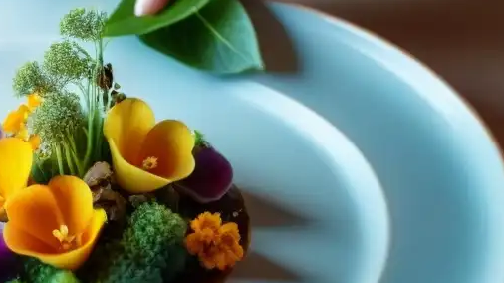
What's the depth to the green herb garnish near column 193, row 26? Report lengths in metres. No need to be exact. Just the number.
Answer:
0.56
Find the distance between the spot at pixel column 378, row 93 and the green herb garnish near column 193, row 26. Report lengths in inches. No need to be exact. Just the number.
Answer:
3
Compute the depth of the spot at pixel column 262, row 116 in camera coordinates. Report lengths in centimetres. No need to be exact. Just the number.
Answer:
54
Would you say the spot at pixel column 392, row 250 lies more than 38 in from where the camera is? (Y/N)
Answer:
N
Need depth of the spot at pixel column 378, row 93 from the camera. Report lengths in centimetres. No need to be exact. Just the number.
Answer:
54
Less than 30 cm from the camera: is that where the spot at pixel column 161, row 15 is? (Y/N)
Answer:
N
